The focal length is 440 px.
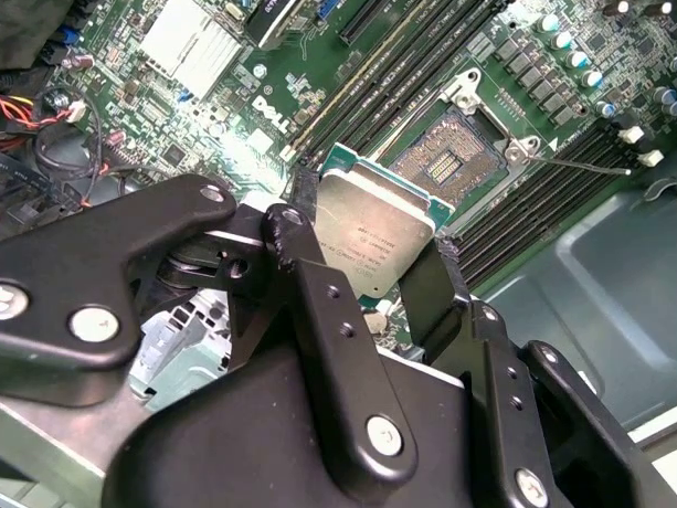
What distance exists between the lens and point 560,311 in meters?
0.25

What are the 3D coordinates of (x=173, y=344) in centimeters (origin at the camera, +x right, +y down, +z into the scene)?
(-10.4, 5.7, 27.6)

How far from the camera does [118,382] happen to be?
6.2cm

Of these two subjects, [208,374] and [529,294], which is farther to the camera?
[529,294]

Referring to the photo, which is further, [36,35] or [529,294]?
[529,294]

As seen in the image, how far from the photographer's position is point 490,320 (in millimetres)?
120

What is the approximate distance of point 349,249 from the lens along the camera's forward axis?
0.497 ft

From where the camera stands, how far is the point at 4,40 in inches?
8.11

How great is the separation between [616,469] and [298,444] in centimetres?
6.6

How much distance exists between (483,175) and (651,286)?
0.11 m

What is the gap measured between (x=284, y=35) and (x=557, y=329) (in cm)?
21.5

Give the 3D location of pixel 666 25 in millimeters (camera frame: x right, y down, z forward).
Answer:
(178, -124, 233)

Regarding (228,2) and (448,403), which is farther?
(228,2)

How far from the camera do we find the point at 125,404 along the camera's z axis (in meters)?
0.06

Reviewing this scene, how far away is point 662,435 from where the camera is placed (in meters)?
0.17

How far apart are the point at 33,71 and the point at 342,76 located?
178mm

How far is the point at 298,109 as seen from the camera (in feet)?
0.87

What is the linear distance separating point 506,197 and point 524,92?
64 millimetres

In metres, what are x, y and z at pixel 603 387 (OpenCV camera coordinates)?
(0.122, 0.061, 0.199)

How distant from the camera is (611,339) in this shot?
212 millimetres

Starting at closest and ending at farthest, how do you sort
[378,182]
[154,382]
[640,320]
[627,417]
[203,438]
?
[203,438], [378,182], [627,417], [640,320], [154,382]

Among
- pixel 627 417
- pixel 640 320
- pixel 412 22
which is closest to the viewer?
pixel 627 417

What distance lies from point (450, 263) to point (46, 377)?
0.376 ft
